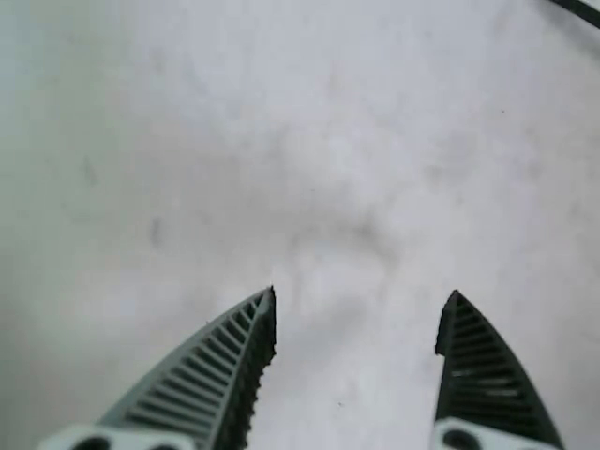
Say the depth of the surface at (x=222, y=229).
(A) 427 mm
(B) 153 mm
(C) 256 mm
(B) 153 mm
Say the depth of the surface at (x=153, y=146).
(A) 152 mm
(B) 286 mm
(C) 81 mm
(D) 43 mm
(A) 152 mm
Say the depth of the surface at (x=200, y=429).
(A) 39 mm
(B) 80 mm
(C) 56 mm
(B) 80 mm
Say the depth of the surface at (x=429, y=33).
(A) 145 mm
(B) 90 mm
(A) 145 mm
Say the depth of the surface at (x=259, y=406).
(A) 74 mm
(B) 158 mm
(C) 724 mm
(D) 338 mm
(B) 158 mm
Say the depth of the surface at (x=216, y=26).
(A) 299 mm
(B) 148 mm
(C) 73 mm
(B) 148 mm
